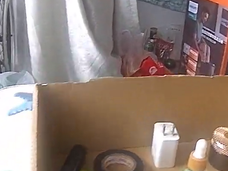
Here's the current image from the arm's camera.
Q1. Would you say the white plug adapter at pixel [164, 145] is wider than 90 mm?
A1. no

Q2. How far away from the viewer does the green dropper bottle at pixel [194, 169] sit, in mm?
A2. approximately 351 mm

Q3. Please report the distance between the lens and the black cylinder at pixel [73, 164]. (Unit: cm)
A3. approximately 41.6 cm

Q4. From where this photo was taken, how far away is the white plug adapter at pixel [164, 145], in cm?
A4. approximately 43.7 cm

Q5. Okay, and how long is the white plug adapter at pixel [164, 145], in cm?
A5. approximately 6.7 cm

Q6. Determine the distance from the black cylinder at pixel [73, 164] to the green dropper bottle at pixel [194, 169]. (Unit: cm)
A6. approximately 16.5 cm

